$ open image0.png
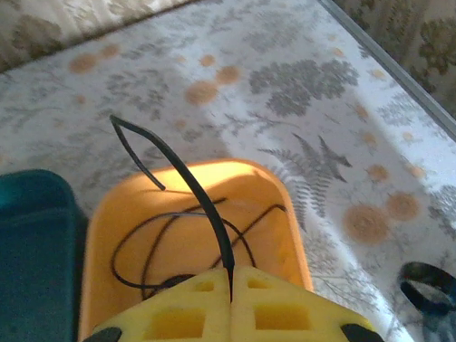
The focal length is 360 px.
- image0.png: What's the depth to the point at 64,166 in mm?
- ~397 mm
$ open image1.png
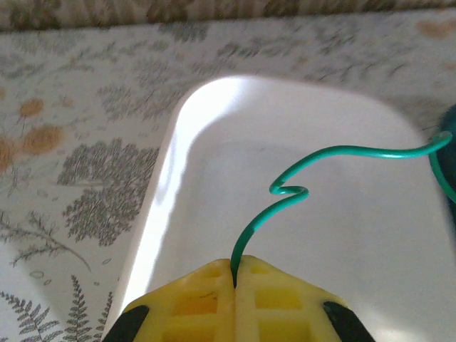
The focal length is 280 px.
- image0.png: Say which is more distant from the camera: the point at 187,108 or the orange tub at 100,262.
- the point at 187,108
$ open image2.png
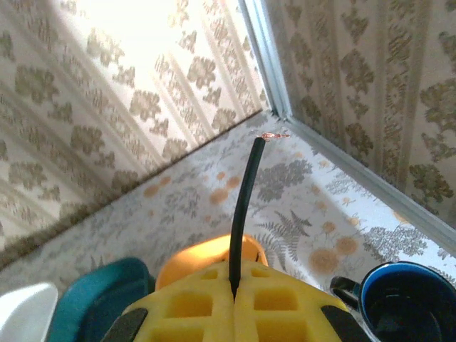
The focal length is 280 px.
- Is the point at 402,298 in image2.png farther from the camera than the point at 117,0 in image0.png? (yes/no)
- no
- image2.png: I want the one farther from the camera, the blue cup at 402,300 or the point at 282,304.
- the blue cup at 402,300
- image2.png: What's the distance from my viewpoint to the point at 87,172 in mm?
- ~618 mm
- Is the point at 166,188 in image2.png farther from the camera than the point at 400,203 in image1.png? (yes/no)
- yes
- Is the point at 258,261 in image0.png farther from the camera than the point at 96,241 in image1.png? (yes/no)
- yes
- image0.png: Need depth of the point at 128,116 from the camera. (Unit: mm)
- ~423 mm
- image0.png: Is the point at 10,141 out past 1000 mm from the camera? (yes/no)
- no
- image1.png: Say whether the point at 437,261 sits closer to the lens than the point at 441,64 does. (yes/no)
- yes
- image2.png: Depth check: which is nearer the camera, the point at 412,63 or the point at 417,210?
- the point at 412,63
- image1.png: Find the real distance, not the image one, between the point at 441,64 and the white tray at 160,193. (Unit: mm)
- ~356 mm
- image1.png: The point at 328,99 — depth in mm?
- ~198 mm
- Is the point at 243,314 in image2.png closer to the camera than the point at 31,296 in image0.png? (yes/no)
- yes
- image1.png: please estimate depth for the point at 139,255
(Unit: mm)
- ~132 mm
